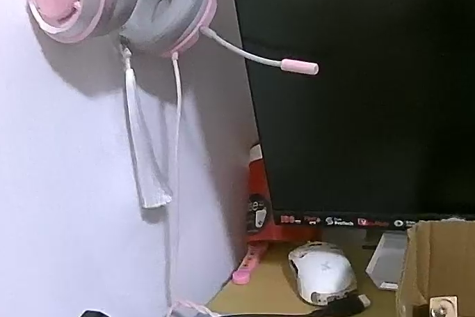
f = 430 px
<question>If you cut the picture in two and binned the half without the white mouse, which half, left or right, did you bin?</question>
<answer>left</answer>
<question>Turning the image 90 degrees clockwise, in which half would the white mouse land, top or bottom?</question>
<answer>bottom</answer>
